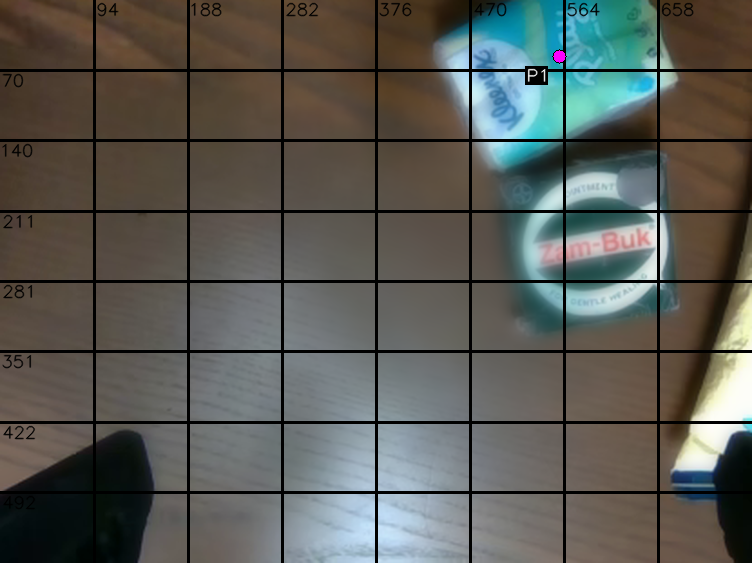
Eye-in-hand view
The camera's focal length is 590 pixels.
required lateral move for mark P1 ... Right.
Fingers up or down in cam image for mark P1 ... Up.
